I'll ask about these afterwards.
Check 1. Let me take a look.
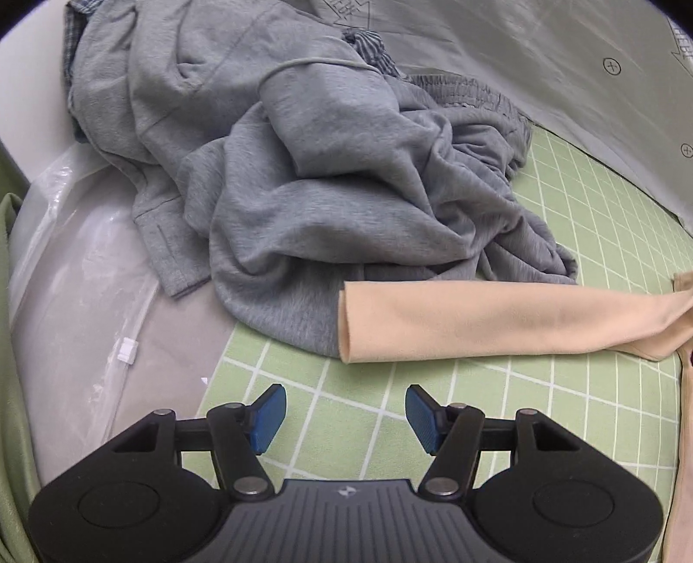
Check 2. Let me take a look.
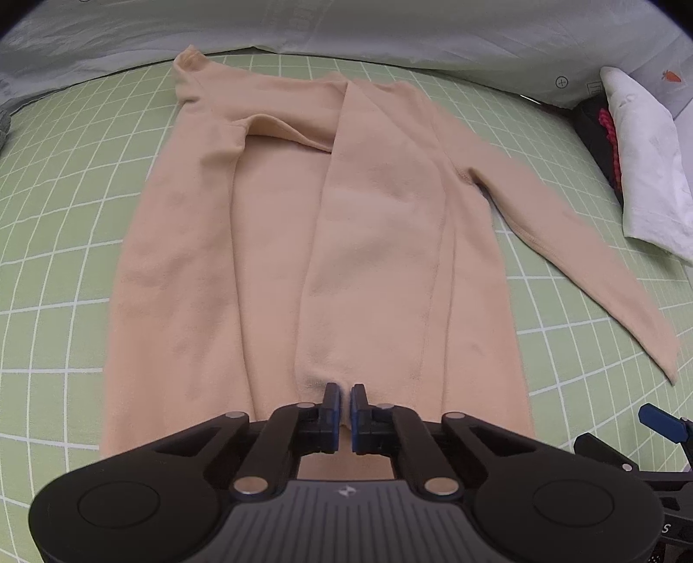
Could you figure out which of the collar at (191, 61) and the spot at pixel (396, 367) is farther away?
the collar at (191, 61)
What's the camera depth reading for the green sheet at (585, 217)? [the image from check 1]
~27.6 cm
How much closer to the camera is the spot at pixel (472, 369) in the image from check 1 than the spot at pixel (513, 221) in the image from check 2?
6.5 cm
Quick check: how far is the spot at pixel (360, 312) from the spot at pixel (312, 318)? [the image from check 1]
~4.4 cm
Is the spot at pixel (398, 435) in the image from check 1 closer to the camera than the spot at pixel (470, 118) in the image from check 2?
yep
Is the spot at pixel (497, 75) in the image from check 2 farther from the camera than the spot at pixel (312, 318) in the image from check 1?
yep
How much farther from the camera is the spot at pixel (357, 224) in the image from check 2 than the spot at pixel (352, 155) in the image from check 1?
5.4 cm
